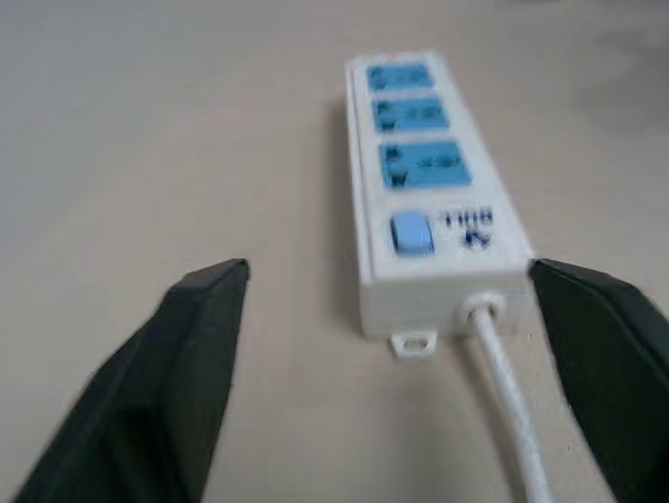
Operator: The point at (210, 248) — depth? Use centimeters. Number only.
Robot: 20.9
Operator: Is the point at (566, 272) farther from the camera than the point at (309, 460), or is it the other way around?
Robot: point at (309, 460)
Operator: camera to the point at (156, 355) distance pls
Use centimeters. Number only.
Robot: 6.6
